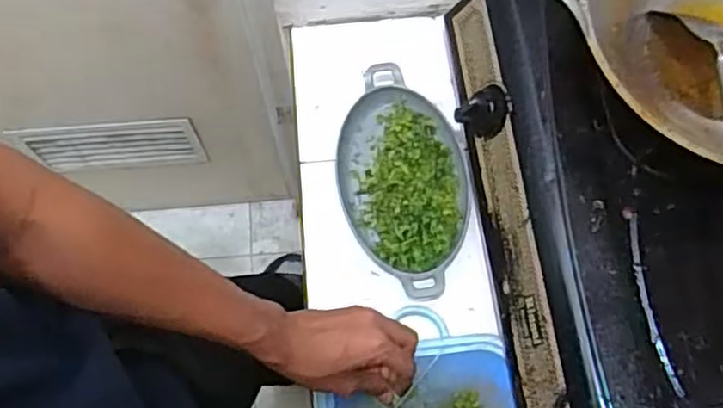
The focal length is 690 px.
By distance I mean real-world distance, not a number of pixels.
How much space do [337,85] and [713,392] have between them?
538 mm

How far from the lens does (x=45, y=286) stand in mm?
393

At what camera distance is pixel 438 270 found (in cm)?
68.3

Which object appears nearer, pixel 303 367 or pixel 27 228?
pixel 27 228

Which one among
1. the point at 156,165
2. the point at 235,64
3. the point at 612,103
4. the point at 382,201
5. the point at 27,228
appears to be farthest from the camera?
the point at 156,165

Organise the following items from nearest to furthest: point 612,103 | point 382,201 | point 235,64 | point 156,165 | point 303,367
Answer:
point 303,367
point 612,103
point 382,201
point 235,64
point 156,165

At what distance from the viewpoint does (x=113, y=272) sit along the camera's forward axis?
41.6cm

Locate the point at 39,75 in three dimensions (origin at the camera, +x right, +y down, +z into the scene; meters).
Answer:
(-0.474, -0.190, 1.015)

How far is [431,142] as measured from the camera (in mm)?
738

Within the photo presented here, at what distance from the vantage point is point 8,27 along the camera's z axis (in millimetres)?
904

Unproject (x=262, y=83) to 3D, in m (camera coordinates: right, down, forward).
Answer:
(-0.152, -0.184, 1.056)

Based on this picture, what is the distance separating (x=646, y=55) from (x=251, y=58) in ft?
1.881

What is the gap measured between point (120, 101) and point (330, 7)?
19.00 inches

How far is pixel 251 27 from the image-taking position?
36.51 inches

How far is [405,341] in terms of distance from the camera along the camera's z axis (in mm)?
610

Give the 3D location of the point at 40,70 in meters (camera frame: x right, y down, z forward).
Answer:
(-0.468, -0.195, 1.005)

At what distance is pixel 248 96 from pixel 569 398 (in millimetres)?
715

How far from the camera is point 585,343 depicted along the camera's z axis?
0.574 m

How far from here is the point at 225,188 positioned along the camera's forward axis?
1461 millimetres

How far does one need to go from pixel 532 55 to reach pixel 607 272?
0.693 feet

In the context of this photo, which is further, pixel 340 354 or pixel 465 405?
pixel 465 405

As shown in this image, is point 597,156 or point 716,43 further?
point 597,156

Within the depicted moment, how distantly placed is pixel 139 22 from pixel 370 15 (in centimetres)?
32.8
